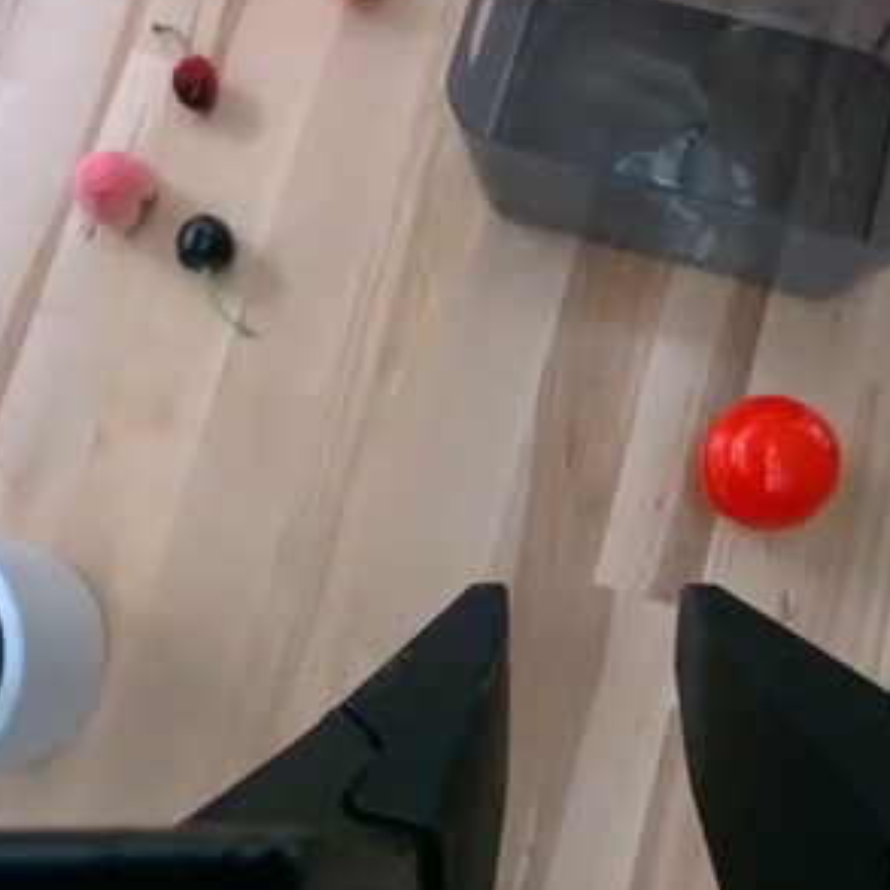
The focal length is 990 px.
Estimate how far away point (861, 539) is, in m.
0.420
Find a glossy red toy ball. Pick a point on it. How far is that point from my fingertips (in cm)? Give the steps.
Where the fingertips would meet: pixel (611, 637), depth ≈ 11.0 cm
Glossy red toy ball: pixel (773, 457), depth ≈ 38.6 cm
Ahead = object depth − fingertip depth = 38.6 − 11.0 = 27.6 cm
Right of the fingertips ≈ 8.9 cm
Down from the fingertips ≈ -2.2 cm
Straight-line distance = √(ahead² + right² + down²) = √(27.6² + 8.9² + (-2.2)²) = 29.1 cm
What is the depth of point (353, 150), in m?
0.446
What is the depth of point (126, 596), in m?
0.411
